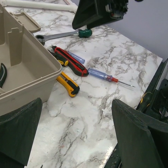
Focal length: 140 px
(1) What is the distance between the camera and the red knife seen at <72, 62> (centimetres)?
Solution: 43.5 centimetres.
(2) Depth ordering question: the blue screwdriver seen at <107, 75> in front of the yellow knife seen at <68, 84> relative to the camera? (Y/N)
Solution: N.
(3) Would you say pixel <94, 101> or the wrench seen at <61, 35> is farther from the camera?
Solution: The wrench seen at <61, 35>.
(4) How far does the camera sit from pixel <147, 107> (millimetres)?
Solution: 416 millimetres.
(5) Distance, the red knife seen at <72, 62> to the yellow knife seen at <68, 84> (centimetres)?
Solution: 9.3 centimetres.
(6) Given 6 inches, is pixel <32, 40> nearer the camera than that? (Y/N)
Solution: N.
